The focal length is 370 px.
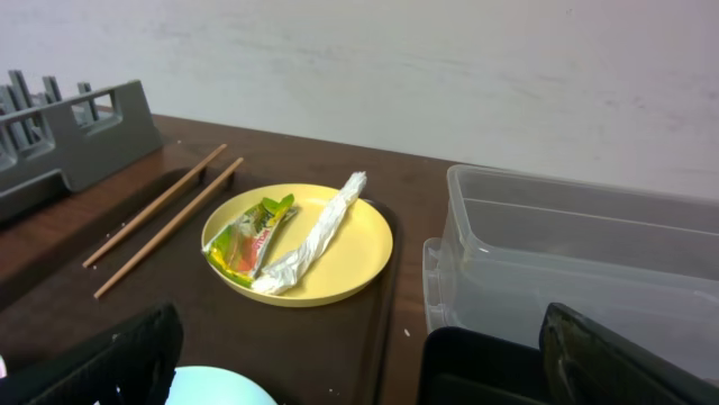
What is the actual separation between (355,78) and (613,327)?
45.5 cm

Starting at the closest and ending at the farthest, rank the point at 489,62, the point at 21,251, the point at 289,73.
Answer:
1. the point at 21,251
2. the point at 489,62
3. the point at 289,73

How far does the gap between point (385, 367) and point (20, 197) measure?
39.3cm

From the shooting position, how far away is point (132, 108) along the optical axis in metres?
0.477

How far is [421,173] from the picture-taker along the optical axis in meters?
0.555

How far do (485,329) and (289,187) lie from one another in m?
0.262

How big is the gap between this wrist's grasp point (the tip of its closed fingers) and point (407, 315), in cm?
23.3

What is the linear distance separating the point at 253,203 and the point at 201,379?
9.32 inches

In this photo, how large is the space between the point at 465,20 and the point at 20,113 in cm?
52.9

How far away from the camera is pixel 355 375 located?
261 mm

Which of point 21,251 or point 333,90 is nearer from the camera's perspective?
point 21,251

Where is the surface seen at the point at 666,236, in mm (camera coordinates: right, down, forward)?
(305, 35, 354)

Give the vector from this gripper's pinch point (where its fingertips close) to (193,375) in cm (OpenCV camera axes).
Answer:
(-8.8, 6.0, 10.2)

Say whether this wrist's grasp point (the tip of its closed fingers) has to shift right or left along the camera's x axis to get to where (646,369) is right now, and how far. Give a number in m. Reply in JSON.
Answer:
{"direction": "right", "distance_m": 0.050}

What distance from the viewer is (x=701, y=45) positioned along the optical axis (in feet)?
1.563

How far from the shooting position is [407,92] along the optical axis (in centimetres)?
56.5

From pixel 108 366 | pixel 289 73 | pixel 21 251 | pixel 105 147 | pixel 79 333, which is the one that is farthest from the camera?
pixel 289 73

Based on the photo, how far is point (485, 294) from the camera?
0.262m

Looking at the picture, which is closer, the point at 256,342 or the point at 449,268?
the point at 256,342

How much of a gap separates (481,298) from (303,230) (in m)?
0.200

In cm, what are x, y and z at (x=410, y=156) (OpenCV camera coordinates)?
(9.0, -7.3, 60.4)

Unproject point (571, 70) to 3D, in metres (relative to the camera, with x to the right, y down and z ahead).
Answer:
(0.306, -0.186, 0.514)

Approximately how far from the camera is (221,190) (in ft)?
1.465

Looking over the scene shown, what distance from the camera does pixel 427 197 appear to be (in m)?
0.495

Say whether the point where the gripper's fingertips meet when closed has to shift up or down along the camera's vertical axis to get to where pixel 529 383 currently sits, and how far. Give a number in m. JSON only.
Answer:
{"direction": "down", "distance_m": 0.094}

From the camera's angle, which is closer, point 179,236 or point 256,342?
point 256,342

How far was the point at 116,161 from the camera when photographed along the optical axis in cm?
46.4
